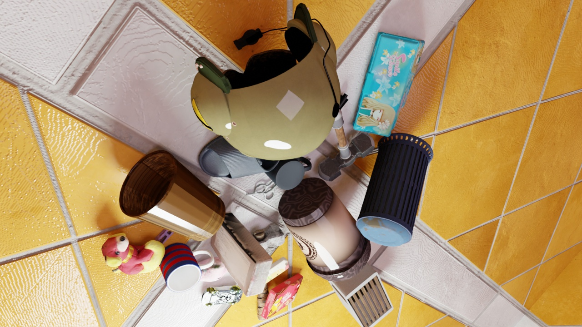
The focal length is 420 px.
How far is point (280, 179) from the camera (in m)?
0.959
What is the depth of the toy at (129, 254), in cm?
84.4
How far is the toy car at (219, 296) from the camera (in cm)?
103.6
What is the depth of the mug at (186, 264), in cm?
90.9
